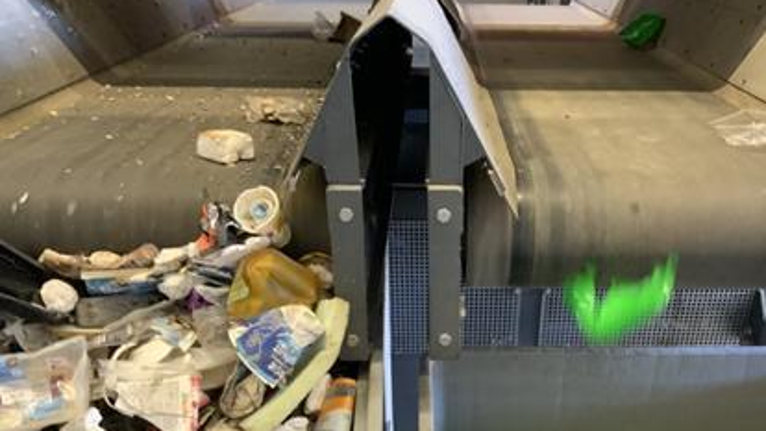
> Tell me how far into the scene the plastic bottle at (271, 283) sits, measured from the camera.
1.96 meters.
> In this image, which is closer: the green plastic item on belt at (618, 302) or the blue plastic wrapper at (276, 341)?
The blue plastic wrapper.
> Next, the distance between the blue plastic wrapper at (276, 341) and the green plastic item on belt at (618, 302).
0.79 meters.
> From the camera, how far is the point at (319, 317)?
1.97 meters.
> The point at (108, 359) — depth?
1.94 meters.
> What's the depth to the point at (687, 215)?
2.06 meters.
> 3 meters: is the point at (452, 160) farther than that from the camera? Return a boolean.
False
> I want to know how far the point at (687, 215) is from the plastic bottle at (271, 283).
0.86 meters.
